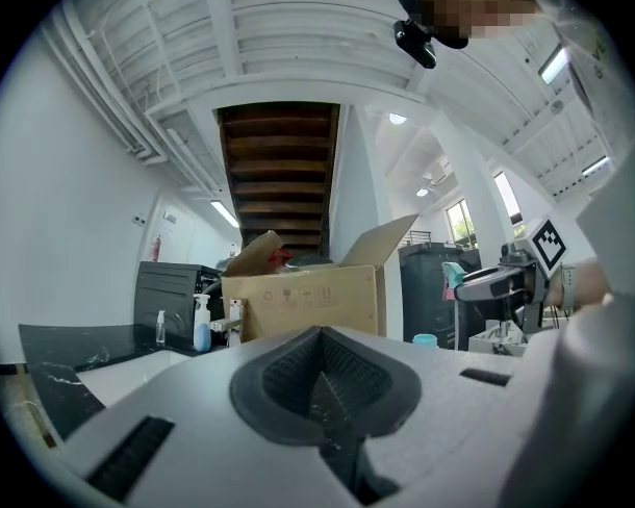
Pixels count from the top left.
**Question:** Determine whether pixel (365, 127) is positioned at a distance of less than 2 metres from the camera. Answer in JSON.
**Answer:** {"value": true}

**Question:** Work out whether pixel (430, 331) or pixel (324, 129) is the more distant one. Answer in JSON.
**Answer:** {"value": "pixel (324, 129)"}

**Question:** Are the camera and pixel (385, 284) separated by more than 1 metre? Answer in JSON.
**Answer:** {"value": false}

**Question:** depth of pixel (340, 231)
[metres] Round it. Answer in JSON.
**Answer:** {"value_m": 1.8}

